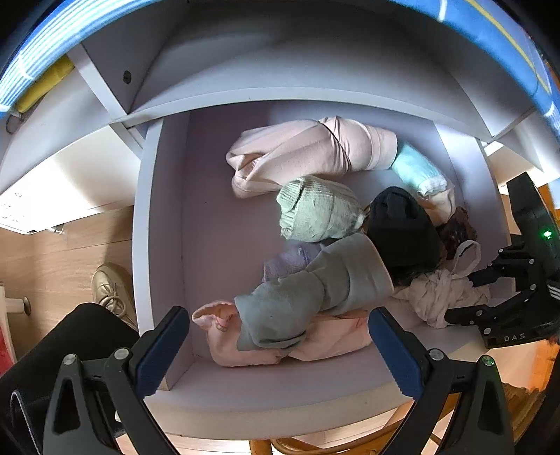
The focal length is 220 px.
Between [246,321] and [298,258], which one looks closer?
[246,321]

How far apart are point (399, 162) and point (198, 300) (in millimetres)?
301

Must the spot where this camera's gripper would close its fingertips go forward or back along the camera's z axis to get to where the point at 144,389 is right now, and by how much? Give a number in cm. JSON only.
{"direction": "back", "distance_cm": 7.8}

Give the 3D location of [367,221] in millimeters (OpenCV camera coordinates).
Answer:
(97, -23, 219)

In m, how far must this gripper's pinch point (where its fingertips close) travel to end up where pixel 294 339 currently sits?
0.054

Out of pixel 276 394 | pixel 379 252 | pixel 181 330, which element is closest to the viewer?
pixel 181 330

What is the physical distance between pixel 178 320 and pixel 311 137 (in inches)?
7.88

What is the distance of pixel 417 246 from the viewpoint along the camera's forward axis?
0.186 m

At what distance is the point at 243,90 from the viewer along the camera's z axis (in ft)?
0.539

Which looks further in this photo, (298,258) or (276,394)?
(298,258)

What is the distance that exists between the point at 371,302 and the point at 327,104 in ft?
0.957

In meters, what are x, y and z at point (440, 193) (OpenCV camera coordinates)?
(0.206, -0.063, 0.210)

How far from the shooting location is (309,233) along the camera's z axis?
0.215 meters

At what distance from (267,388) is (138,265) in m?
0.152

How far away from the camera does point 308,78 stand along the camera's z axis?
0.171 metres

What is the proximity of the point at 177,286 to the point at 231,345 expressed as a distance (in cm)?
9.1

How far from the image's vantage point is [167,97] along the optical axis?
15.9 cm

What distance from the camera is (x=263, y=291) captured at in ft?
0.546

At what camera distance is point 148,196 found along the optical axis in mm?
169

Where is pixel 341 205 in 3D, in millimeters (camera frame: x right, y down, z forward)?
(62, -37, 202)

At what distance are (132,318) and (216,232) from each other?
26.3 cm

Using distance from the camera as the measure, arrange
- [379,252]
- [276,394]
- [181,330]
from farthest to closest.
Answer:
[379,252] → [276,394] → [181,330]

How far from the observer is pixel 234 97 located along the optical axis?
172 mm

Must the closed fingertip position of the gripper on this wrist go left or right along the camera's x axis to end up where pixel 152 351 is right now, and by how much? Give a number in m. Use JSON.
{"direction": "left", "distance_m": 0.048}

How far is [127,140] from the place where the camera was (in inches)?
7.00

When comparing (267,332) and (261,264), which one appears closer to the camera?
(267,332)

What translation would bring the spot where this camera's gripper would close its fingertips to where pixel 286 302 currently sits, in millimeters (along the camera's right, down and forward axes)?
(7, 10, 30)
